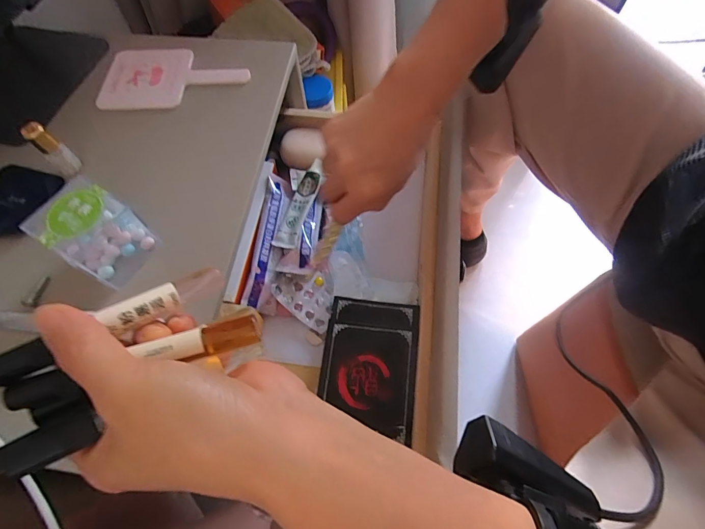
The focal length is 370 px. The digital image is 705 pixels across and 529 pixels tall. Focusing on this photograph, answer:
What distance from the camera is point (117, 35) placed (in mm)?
431

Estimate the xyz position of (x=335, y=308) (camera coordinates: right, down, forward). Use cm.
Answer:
(-1.8, 4.5, 38.6)

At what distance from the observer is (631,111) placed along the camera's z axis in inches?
14.24

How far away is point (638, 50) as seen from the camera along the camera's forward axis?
34.3 cm

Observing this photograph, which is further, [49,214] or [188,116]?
[188,116]

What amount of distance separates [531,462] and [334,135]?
0.242m

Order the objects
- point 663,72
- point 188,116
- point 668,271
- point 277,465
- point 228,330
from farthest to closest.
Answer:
point 188,116, point 663,72, point 668,271, point 228,330, point 277,465

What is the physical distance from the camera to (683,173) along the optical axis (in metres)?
0.322

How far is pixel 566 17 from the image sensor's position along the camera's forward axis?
1.130 ft

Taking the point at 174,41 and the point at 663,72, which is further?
the point at 174,41

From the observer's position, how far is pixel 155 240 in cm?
31.6

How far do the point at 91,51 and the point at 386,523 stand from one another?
0.559 m

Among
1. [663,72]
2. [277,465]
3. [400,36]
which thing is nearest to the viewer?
[277,465]

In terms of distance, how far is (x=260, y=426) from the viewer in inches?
5.33

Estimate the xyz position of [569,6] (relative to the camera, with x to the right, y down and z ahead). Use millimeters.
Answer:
(197, -234, 339)

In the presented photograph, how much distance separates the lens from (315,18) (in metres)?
0.645

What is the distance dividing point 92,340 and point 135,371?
26 millimetres

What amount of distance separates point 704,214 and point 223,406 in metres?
0.336

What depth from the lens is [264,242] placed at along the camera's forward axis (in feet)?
1.342

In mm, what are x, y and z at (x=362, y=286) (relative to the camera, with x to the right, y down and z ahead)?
(11, 23, 399)

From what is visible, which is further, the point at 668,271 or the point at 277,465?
the point at 668,271

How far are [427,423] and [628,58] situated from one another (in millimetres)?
380

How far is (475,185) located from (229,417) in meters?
0.530
